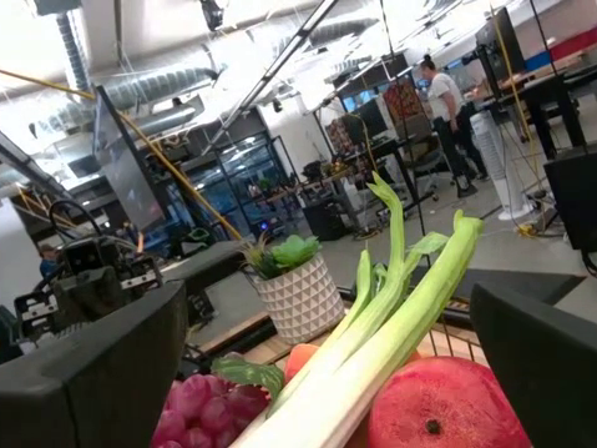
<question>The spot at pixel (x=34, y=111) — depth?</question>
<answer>Around 159.7 in.</answer>
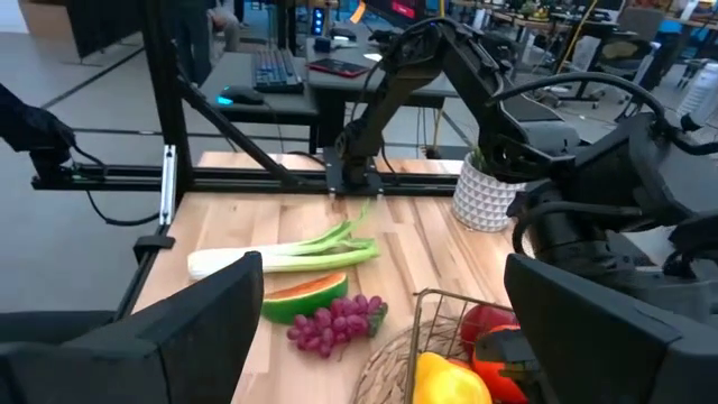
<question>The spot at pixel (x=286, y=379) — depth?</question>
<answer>Around 17.7 in.</answer>
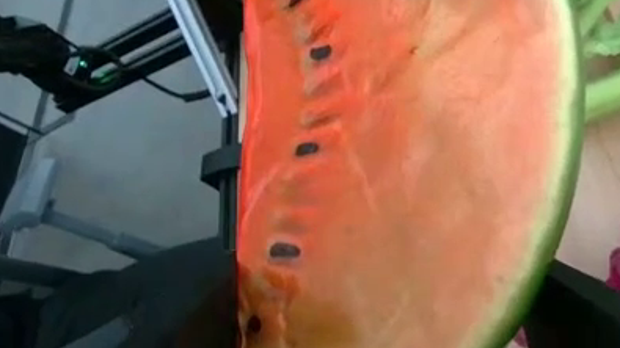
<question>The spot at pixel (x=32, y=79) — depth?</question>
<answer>Around 24.1 in.</answer>
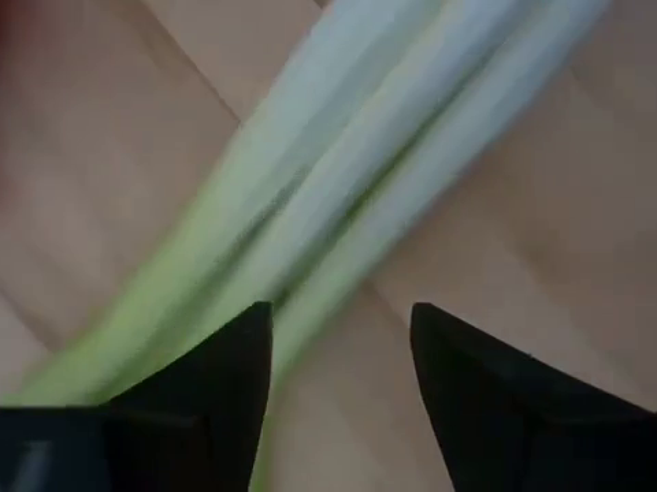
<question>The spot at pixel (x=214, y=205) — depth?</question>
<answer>Around 5.5 in.</answer>
